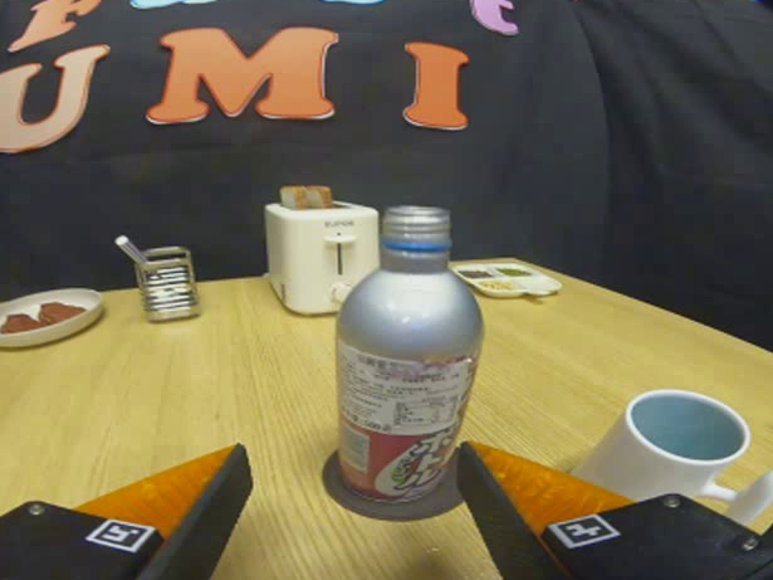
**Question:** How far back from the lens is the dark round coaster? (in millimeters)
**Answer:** 192

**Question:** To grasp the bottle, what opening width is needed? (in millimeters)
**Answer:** 58

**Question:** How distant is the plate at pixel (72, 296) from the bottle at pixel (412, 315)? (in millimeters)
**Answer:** 566

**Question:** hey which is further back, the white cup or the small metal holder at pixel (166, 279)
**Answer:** small metal holder

